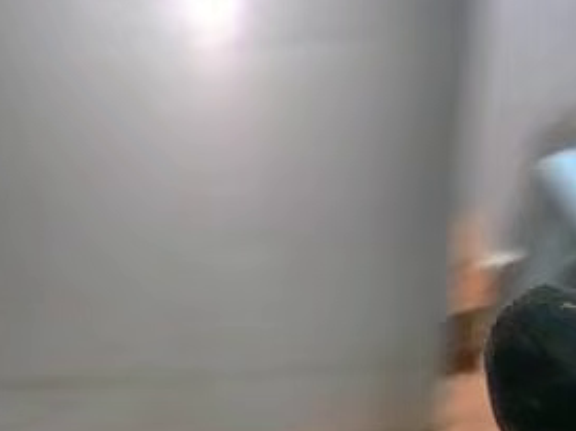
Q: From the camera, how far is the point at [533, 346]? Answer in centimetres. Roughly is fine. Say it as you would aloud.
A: Nine centimetres
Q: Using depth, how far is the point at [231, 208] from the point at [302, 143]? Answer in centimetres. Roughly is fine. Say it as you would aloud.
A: Seven centimetres
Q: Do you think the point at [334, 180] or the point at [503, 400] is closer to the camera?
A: The point at [503, 400]
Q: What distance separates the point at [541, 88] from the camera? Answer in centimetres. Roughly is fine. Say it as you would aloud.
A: Ninety-nine centimetres
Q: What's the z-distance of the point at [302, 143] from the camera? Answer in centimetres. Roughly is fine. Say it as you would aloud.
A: Fifty-five centimetres
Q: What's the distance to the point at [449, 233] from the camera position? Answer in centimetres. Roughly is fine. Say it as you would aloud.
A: Sixty centimetres
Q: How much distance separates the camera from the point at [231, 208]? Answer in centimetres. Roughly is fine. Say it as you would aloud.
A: Fifty-eight centimetres
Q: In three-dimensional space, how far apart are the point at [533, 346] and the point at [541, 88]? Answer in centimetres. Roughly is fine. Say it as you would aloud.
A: Ninety-four centimetres
